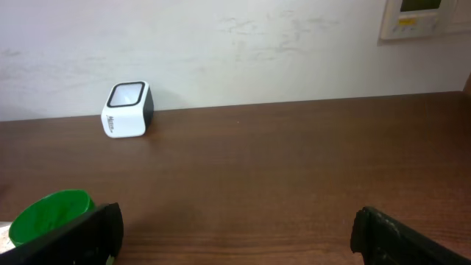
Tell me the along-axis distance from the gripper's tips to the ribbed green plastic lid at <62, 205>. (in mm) The ribbed green plastic lid at <62, 205>: 118 millimeters.
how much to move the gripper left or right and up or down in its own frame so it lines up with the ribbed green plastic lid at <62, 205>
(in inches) Shift 7.0 inches to the left and 4.0 inches down.
